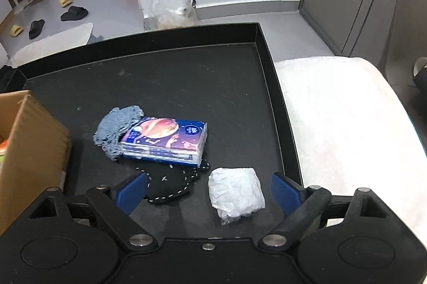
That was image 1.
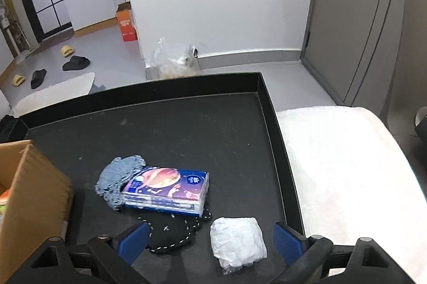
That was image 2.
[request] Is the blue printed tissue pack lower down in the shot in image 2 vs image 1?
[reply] yes
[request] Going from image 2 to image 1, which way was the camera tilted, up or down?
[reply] down
